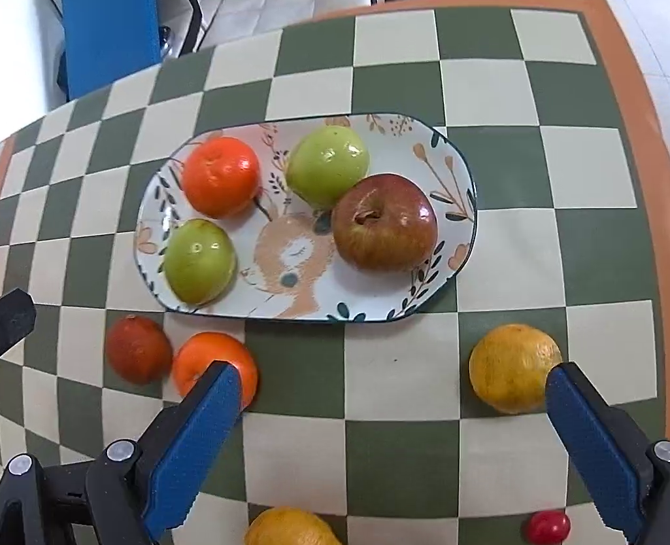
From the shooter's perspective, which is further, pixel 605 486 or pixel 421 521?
pixel 421 521

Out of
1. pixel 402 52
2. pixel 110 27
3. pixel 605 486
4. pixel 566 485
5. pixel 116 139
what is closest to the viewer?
pixel 605 486

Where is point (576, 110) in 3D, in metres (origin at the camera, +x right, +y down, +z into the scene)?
(0.202, -0.138, 0.279)

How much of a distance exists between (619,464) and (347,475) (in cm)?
23.6

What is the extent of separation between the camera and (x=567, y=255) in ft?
0.848

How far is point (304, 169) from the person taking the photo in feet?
0.866

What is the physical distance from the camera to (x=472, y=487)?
0.791 ft

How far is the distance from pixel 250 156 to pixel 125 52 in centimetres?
79.4

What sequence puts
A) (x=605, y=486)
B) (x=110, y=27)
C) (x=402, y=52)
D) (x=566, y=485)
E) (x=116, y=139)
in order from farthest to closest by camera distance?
(x=110, y=27)
(x=116, y=139)
(x=402, y=52)
(x=566, y=485)
(x=605, y=486)

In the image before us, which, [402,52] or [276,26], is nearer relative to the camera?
[402,52]

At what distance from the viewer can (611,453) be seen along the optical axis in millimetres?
64

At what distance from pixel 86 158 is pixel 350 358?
38.8 centimetres

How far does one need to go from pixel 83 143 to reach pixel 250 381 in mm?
377

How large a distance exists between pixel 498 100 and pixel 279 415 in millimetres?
309

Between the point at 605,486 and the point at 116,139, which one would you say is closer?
the point at 605,486

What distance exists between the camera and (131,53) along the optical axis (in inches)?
30.50

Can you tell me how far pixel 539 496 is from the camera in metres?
0.226

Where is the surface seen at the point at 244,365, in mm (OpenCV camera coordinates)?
(-63, 64, 268)

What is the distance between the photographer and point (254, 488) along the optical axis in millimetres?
278

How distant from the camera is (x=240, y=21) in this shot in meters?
0.817

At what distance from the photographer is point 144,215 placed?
1.064ft

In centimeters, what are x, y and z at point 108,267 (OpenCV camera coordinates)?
(-22.8, -0.2, 35.7)

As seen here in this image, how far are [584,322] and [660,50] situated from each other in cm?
151.7
